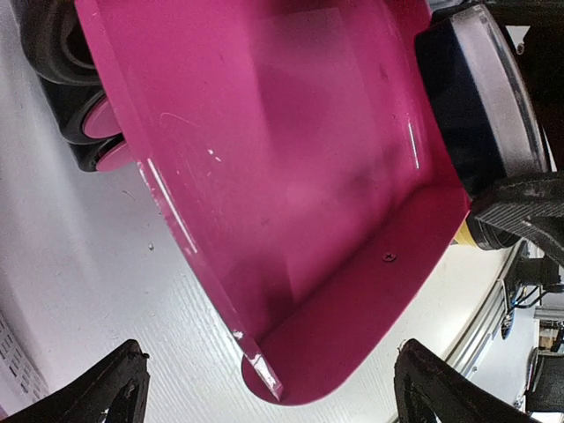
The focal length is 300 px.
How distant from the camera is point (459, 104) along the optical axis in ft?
0.214

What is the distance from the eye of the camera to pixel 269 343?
0.391 feet

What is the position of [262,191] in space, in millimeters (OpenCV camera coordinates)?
(-5, -6, 115)

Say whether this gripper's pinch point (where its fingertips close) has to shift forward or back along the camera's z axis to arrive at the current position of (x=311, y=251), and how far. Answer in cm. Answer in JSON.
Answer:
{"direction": "forward", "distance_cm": 4.0}

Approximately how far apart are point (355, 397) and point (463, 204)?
241mm

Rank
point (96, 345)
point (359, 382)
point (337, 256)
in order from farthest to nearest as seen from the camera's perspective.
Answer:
point (359, 382) → point (96, 345) → point (337, 256)

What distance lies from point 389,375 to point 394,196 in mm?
254

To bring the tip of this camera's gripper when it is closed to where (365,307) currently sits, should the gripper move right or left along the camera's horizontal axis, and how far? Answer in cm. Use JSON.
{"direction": "right", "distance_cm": 3.9}

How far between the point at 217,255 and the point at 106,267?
0.122 metres

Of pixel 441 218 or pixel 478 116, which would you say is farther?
pixel 441 218

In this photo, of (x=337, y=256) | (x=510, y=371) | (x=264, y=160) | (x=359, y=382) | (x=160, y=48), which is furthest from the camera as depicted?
(x=510, y=371)

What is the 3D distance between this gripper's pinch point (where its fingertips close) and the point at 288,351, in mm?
21

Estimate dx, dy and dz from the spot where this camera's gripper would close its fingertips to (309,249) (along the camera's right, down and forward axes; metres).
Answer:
(0.016, -0.034, 0.039)

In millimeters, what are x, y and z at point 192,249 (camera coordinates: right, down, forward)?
(-20, 10, 70)

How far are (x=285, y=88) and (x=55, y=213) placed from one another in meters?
0.168

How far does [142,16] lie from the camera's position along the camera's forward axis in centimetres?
7.8

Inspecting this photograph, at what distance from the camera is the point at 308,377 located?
98 millimetres

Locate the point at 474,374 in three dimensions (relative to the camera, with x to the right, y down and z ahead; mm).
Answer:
(355, 299, 395)

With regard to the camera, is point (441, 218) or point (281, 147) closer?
point (281, 147)

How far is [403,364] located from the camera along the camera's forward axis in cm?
9.0

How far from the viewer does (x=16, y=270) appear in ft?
0.481

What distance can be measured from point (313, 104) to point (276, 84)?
0.021 m

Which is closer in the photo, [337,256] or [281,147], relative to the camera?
[281,147]

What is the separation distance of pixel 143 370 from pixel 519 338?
0.869m

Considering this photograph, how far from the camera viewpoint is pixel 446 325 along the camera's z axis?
14.45 inches

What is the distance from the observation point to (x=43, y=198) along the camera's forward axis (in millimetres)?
162

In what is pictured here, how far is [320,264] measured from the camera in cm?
13.7
